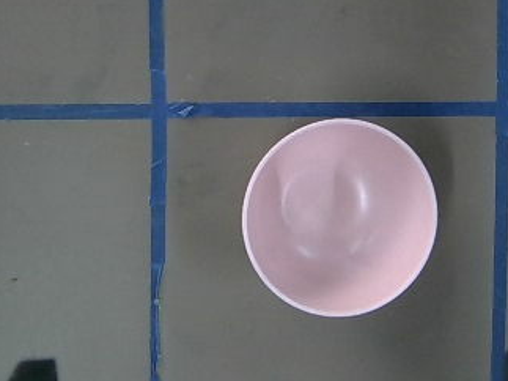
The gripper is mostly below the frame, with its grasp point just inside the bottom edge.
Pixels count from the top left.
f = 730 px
On which side, left or right, of the fingers is the bowl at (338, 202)?
[1] left [2] right
2

Robot, how far forward along the tool axis is the bowl from your fingertips?
[1] 5.2 cm [2] 32.5 cm [3] 17.7 cm [4] 9.6 cm
2

